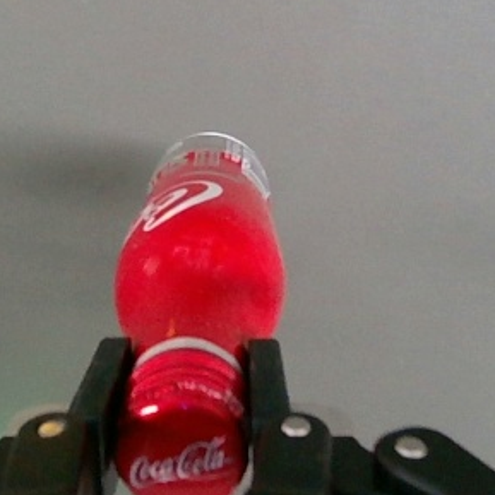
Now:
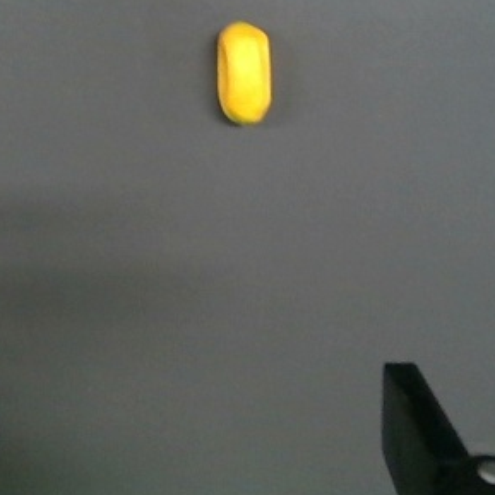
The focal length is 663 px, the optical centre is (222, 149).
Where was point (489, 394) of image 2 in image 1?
hidden
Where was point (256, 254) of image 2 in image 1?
[16, 97]
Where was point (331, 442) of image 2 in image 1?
[83, 330]
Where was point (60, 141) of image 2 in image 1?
out of view
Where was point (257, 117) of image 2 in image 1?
out of view
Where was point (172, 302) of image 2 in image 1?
out of view
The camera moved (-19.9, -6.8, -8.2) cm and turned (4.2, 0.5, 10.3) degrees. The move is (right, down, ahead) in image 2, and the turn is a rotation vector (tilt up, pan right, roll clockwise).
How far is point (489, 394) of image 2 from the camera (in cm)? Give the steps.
Match in image 1: hidden, so can't triangulate
Depth by eye ≈ 64.2 cm
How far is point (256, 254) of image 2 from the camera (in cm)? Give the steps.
Match in image 1: (16, 97)
Lens distortion: small
Without the rotation = (16, 97) rotated by (-4.2, -0.5, -10.3) degrees = (8, 184)
Disparity in x = 8 − 256 = -248 px
Pixels from centre = 8 − 222 = -214 px
Depth = (focal length × move right − pixels from centre × move ahead) / disparity = (663 × (-19.9) − (-214) × (-8.2)) / (-248) = (-13193.7 − 1754.8) / (-248) = -14948.5 / (-248) = 60.3 cm
